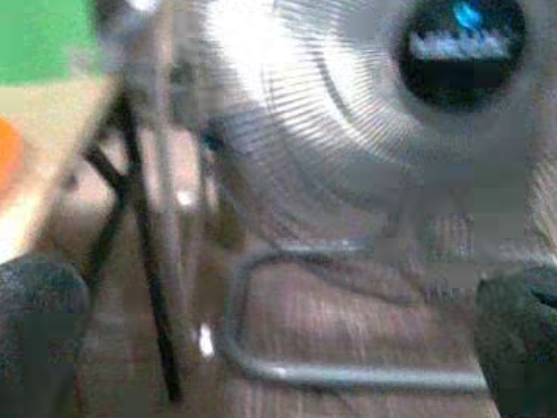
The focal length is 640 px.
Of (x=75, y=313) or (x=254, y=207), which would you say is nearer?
(x=75, y=313)

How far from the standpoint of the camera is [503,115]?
464 mm

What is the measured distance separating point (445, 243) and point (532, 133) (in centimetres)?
13.5

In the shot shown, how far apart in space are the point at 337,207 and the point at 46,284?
1.596 feet

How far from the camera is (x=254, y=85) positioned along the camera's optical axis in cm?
50.3

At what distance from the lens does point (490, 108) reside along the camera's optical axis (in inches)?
18.26

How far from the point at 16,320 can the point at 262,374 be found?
1.693 ft

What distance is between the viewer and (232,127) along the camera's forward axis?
20.70 inches

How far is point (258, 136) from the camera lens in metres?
0.524

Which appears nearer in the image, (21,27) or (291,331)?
(21,27)

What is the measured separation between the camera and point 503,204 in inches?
20.40

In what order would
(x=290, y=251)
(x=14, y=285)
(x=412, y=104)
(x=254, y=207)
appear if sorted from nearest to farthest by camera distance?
(x=14, y=285), (x=412, y=104), (x=254, y=207), (x=290, y=251)

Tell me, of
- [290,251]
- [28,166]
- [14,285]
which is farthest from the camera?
[290,251]

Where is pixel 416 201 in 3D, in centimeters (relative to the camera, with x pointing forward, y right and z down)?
(53.7, 11.3, -0.6)

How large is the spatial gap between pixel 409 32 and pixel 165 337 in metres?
0.683

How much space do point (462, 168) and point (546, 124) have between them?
0.213 feet

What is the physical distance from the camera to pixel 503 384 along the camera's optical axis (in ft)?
0.302

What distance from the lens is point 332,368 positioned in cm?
56.6

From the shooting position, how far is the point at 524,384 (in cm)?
8.6

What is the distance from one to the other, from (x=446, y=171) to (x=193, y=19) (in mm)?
234

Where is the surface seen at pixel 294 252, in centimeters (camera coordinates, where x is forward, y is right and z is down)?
(74.0, 1.7, 5.2)

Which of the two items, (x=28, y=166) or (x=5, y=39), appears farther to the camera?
(x=5, y=39)

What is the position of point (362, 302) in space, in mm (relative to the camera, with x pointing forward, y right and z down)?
(668, 85, 99)
